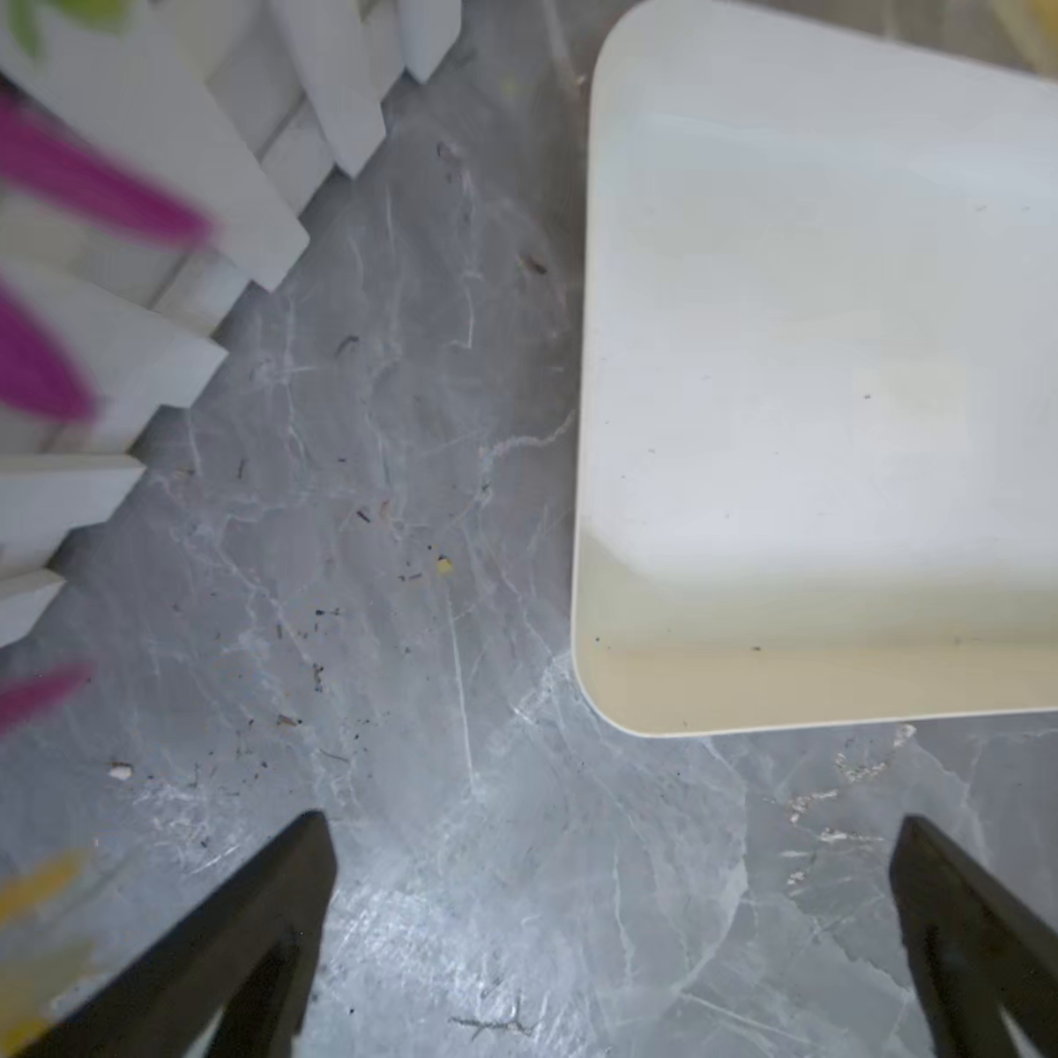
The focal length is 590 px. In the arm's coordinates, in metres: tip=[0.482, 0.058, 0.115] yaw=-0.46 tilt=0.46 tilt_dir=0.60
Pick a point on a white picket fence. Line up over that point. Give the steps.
White picket fence: pixel (231, 93)
Where the gripper would land: (524, 652)
Offset right in the picture ~ -0.063 m
Offset up in the picture ~ 0.126 m
Picture right, in the arm's axes = (cos(yaw), sin(yaw)) = (cos(-0.46), sin(-0.46)) = (0.896, -0.444)
Picture up, in the arm's axes = (-sin(yaw), cos(yaw)) = (0.444, 0.896)
Move = offset right * picture right + offset up * picture up = -0.063 * (0.896, -0.444) + 0.126 * (0.444, 0.896) = (-0.001, 0.141) m
New position = tip + move = (0.482, 0.058) + (-0.001, 0.141) = (0.481, 0.199) m
Length of the move = sqrt((-0.001)**2 + 0.141**2) = 0.141 m
Lined up to begin with (within 0.02 m)? 0.141 >= 0.02, so no
